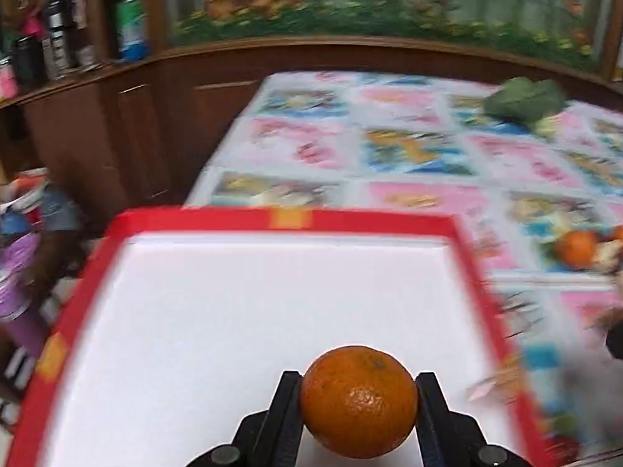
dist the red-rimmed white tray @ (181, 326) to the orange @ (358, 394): 15.9 cm
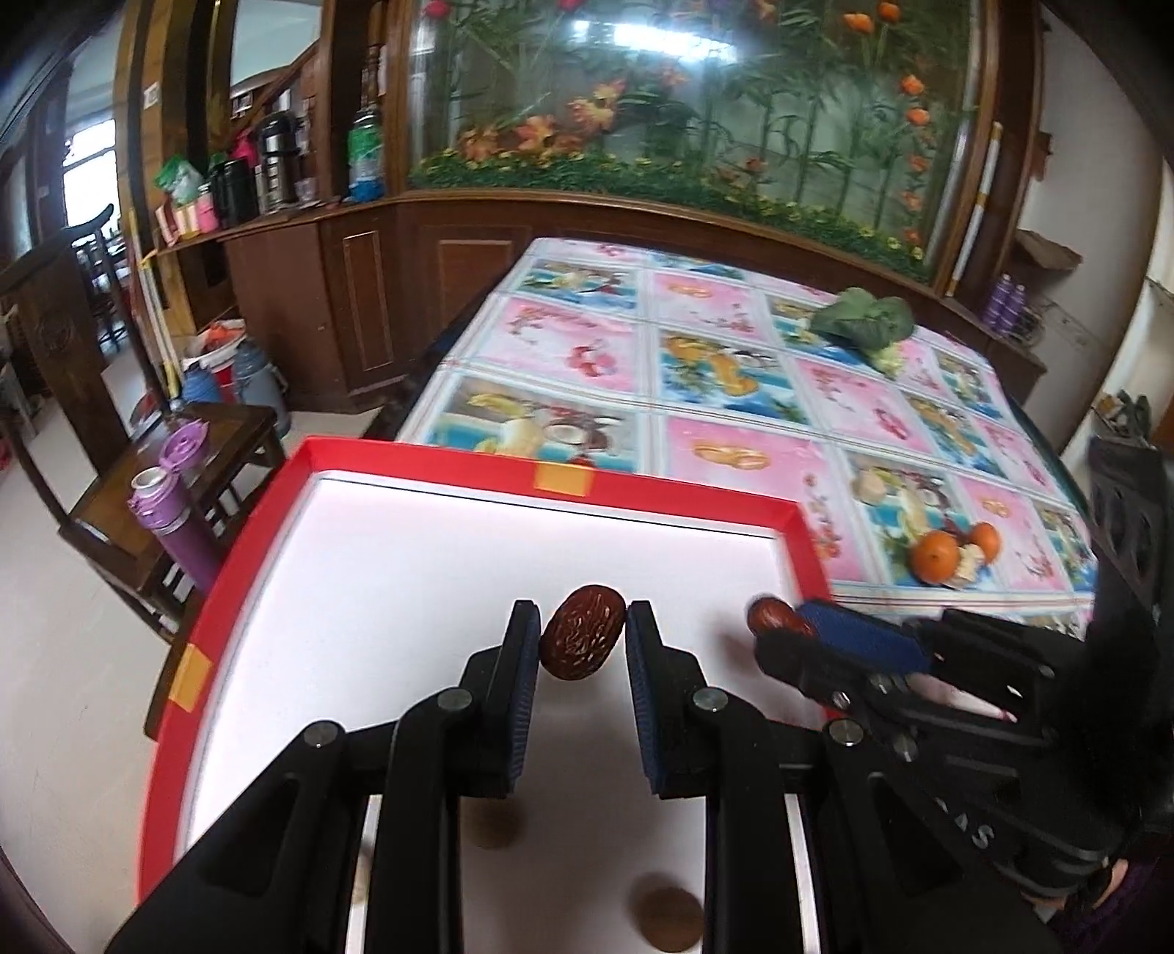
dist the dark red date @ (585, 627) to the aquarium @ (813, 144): 149.8 cm
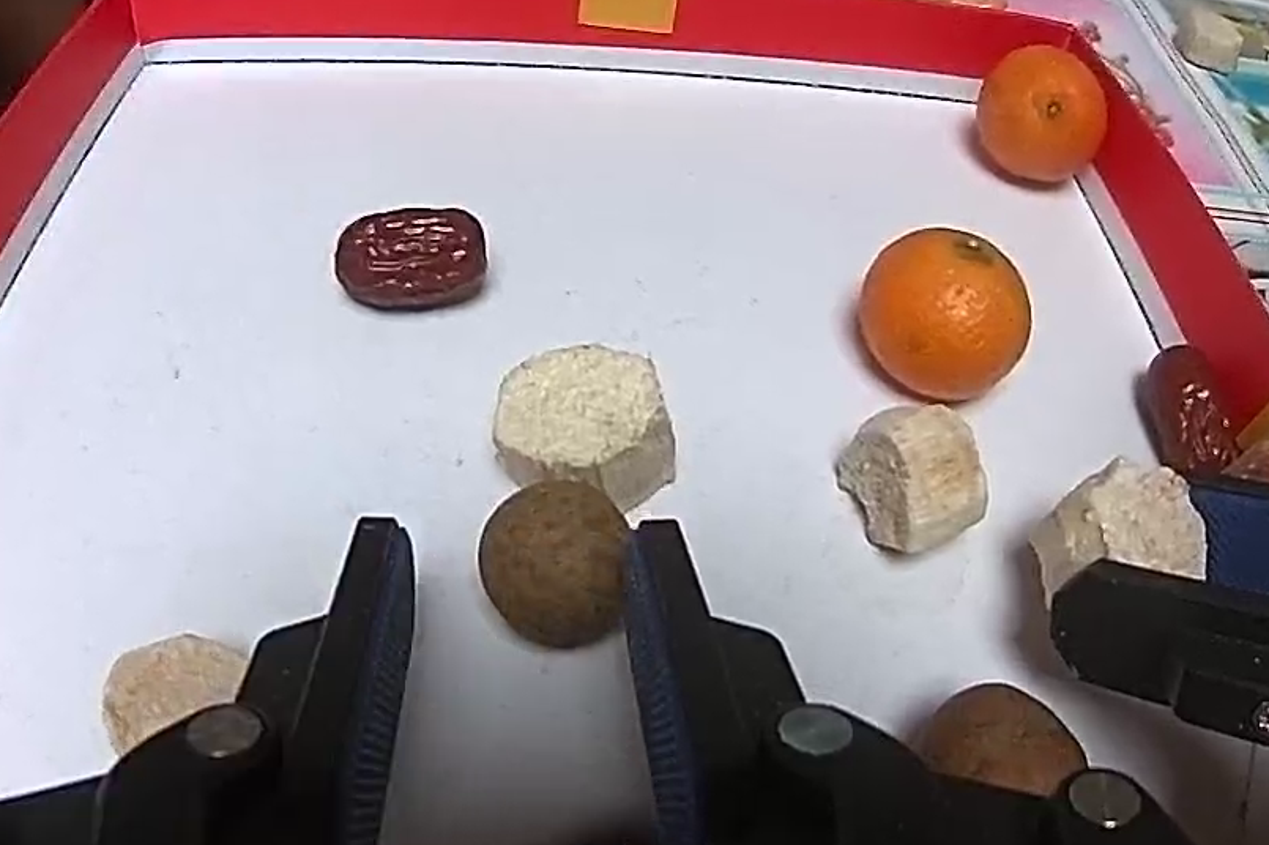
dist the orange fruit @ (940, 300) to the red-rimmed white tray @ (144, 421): 14.0 cm
